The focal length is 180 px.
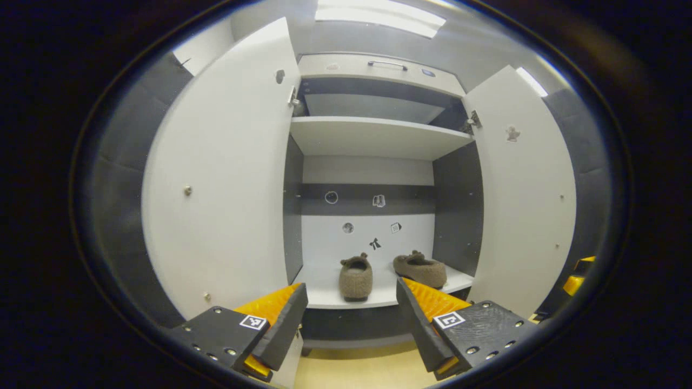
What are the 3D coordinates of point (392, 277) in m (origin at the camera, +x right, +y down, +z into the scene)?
(0.136, 0.273, 0.455)

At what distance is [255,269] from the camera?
0.642 feet

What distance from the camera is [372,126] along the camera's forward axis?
379mm

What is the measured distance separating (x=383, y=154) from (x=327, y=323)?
67.6 cm

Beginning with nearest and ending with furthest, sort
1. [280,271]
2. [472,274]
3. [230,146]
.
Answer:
[230,146]
[280,271]
[472,274]

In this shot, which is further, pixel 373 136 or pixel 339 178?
pixel 339 178

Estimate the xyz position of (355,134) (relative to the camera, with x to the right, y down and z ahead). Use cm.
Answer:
(2.2, -18.7, 42.5)

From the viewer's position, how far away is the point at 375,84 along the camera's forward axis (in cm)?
38.4

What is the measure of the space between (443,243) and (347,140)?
0.512 m

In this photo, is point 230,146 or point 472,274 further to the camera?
point 472,274

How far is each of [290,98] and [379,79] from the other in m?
0.253

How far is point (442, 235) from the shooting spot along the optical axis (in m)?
0.545

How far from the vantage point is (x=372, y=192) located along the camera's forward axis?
59.2 centimetres

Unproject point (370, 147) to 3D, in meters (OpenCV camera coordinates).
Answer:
(0.073, -0.177, 0.520)

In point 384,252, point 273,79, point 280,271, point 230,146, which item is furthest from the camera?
point 384,252

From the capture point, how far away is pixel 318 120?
356 mm

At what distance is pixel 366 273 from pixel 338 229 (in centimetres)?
24.9

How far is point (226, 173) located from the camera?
14.5cm

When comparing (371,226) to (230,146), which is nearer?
(230,146)

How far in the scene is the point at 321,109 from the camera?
522mm

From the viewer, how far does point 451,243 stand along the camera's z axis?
49.0cm

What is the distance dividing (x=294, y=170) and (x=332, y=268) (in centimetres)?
38.8

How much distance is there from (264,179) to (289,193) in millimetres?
178
